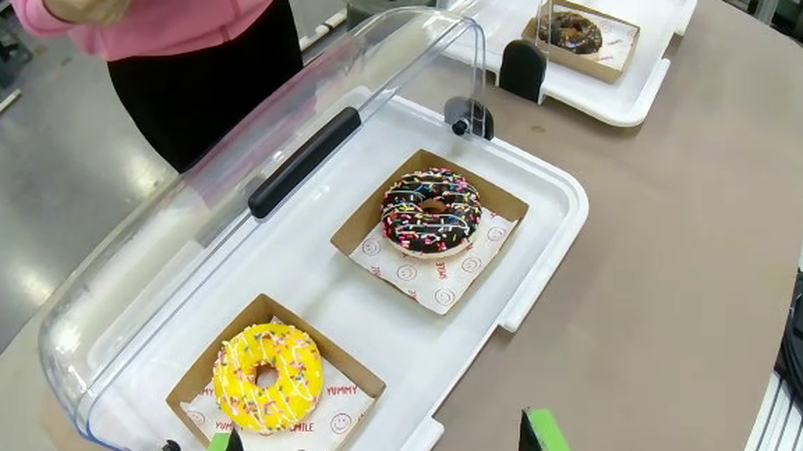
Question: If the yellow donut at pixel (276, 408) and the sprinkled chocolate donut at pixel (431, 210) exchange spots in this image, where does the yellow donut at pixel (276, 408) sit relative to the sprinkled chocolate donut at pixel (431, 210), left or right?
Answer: Right.

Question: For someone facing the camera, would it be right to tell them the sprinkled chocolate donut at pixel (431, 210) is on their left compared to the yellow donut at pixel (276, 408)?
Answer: Yes.

